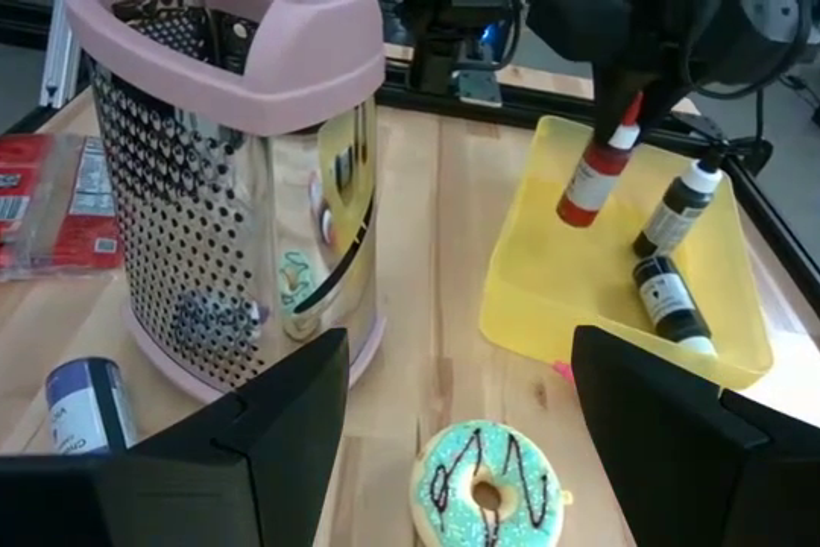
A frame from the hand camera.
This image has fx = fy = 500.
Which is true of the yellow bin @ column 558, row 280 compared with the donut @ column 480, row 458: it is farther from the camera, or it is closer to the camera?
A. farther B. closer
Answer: A.
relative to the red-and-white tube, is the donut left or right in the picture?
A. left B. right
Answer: A.
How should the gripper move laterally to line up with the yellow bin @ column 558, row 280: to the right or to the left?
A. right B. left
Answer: A.
